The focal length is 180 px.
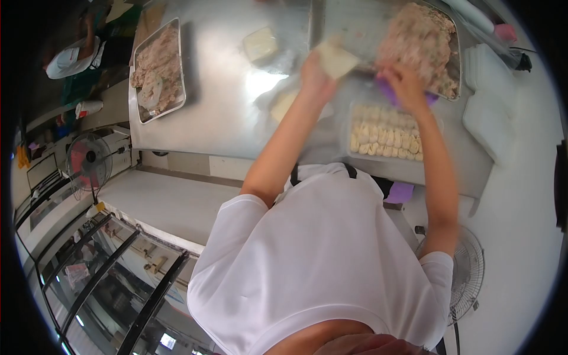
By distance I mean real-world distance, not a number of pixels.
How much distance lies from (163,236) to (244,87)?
103.0 centimetres

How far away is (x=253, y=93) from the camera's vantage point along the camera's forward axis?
504mm

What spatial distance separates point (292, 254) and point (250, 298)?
0.07 meters

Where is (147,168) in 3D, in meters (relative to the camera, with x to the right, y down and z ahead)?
(-1.843, -0.214, 1.785)

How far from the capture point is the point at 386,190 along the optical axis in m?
0.60

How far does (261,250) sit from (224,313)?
0.09 meters

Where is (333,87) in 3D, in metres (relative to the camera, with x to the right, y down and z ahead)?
(0.083, -0.192, 0.314)

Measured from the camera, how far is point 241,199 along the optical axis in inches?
13.25

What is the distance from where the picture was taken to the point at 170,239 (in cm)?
93.6

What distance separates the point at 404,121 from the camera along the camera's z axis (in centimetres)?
44.4

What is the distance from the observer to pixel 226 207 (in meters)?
0.33

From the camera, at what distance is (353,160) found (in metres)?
0.57

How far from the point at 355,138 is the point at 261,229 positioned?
0.38 m

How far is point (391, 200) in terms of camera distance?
3.905 ft

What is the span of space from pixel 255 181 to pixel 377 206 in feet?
0.81

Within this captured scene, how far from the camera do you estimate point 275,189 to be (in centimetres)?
38.1

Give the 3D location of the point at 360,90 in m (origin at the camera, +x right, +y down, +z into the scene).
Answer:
(0.201, -0.277, 0.453)
